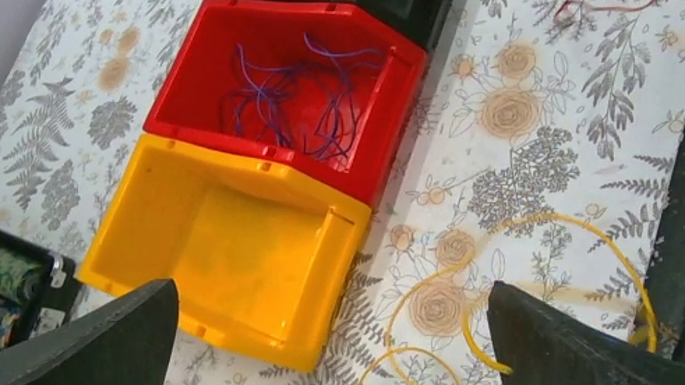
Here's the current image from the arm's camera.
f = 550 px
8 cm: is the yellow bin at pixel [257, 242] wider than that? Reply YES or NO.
YES.
